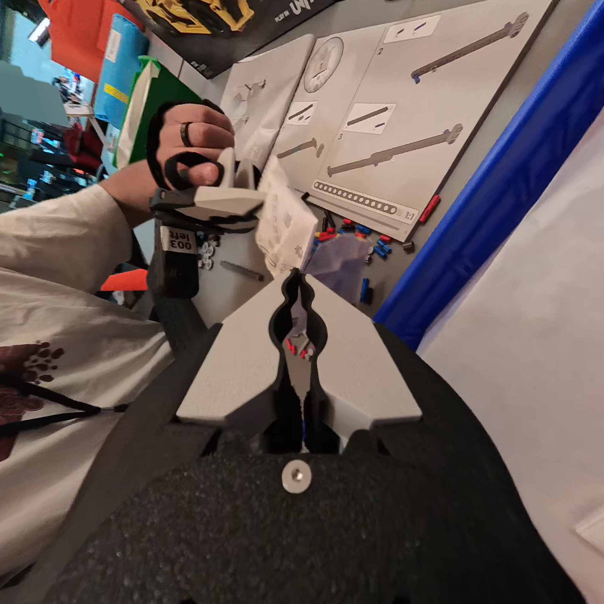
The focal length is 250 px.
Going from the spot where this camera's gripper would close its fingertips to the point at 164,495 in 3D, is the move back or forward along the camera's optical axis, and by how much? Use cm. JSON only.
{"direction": "back", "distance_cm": 10.5}

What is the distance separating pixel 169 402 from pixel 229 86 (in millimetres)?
646

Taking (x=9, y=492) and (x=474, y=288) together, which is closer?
(x=474, y=288)

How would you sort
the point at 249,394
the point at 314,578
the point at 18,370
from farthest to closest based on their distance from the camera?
1. the point at 18,370
2. the point at 249,394
3. the point at 314,578

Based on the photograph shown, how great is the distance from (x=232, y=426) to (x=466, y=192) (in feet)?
0.421

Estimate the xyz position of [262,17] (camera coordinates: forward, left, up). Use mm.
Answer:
(382, 59, 429)

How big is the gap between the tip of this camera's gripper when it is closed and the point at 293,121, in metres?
0.310

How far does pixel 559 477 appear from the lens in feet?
0.393

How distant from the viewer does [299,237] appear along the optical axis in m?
0.151

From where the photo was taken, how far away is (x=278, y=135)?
370 mm

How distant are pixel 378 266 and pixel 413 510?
220 mm

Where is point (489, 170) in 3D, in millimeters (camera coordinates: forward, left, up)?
(107, -79, 56)

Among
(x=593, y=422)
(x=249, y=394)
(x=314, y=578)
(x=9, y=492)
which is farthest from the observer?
(x=9, y=492)

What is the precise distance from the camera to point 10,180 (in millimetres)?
4313

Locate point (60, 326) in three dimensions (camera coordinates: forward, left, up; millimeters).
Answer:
(375, 357, -36)

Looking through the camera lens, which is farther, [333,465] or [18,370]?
[18,370]

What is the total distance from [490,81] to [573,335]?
203mm

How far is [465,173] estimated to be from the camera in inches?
8.07

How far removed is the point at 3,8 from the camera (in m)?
3.494

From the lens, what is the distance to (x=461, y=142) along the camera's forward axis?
205 mm

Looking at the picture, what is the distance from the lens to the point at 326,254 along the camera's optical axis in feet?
0.511

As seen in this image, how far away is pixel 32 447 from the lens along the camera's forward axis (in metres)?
0.301

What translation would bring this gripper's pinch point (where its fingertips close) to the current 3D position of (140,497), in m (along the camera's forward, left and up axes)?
(-0.105, 0.029, -0.051)

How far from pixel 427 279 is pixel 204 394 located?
0.117 meters

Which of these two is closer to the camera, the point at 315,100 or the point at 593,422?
the point at 593,422

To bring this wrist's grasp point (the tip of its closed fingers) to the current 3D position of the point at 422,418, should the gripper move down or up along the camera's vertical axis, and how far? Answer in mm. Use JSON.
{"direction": "down", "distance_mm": 45}

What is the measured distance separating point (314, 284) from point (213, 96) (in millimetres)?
656
